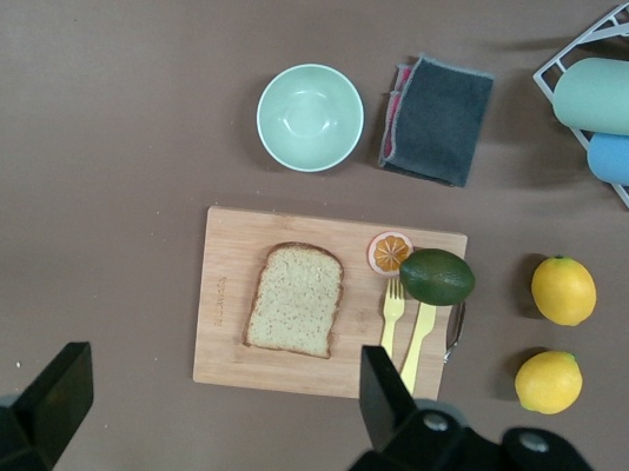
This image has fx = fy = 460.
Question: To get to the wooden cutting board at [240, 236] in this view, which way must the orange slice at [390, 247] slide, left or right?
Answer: left

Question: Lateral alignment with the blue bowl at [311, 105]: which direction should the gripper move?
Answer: right

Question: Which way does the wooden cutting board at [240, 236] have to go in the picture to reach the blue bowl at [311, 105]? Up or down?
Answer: up

